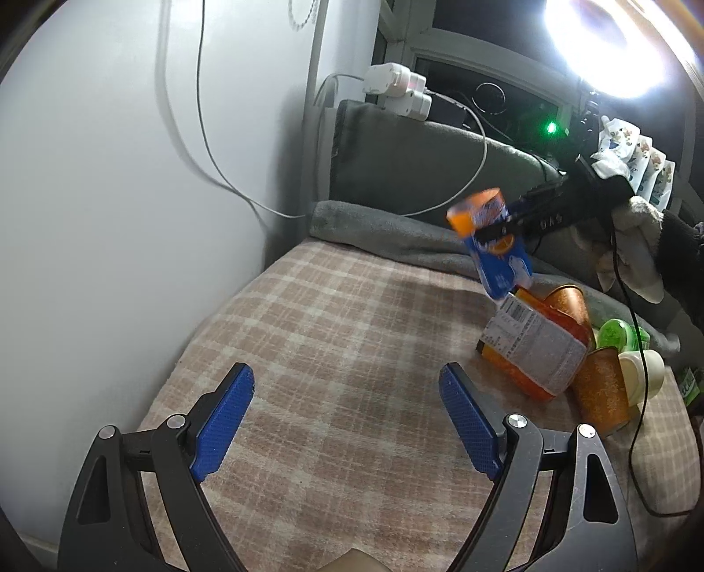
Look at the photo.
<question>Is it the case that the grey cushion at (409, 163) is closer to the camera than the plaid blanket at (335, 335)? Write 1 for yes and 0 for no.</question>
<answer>0</answer>
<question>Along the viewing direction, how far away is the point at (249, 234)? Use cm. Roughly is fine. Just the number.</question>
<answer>33</answer>
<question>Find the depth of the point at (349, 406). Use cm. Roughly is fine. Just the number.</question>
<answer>19</answer>
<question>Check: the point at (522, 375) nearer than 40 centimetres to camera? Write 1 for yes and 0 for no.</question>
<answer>1</answer>
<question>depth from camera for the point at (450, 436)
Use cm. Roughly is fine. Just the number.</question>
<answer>17</answer>
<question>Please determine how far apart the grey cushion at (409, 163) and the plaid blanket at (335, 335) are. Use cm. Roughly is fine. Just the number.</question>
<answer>26</answer>
